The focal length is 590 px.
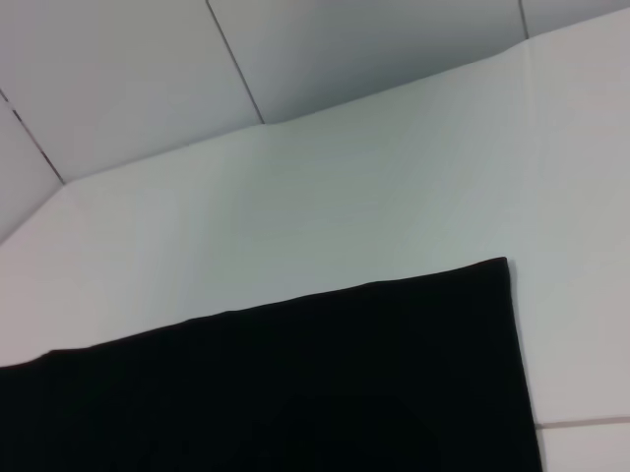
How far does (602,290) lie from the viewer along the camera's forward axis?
1.228 ft

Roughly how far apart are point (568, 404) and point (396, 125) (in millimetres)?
465

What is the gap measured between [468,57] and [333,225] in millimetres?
372

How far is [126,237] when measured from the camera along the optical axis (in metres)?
0.759

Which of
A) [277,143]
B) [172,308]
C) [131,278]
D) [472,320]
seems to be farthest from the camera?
[277,143]

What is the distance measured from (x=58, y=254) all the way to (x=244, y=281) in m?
0.372

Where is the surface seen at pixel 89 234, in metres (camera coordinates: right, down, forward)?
(-0.315, -0.005, 0.818)

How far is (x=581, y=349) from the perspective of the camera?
13.53 inches

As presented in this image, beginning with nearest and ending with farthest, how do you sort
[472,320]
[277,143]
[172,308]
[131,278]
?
[472,320]
[172,308]
[131,278]
[277,143]

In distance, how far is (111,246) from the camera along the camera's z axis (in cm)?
75.3

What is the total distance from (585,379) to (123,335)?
40.3 centimetres

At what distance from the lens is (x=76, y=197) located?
38.64 inches

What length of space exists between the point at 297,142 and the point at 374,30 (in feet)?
0.593

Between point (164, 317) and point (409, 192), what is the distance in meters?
0.260

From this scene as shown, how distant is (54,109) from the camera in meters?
0.971

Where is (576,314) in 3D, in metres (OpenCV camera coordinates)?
(0.156, 0.047, 0.367)

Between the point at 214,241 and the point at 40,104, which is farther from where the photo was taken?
the point at 40,104

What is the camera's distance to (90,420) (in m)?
0.469

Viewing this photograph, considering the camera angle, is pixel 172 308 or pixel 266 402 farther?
pixel 172 308

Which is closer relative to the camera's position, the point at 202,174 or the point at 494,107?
the point at 494,107

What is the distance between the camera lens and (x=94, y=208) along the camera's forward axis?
2.950 ft

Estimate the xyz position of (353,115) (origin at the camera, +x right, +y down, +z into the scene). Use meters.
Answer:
(0.045, -0.165, 0.804)

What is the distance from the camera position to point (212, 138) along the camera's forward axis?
37.60 inches
